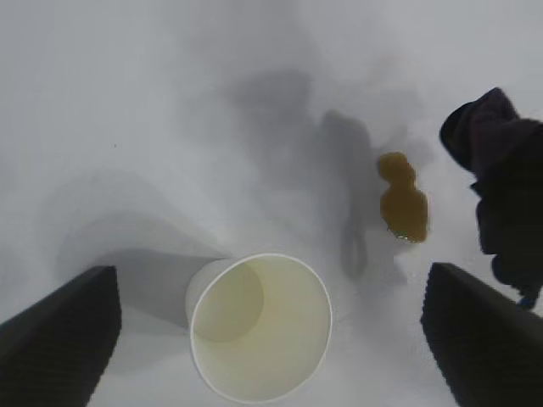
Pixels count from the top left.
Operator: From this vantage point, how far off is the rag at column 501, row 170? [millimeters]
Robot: 198 millimeters
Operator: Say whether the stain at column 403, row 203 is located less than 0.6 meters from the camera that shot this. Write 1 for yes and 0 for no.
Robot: 1
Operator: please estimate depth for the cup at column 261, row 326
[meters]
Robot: 0.266 meters
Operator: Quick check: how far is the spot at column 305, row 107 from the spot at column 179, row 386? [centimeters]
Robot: 19.3 centimeters
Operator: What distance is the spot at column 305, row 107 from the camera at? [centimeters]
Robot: 30.2 centimeters
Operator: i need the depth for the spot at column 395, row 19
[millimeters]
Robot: 334 millimeters
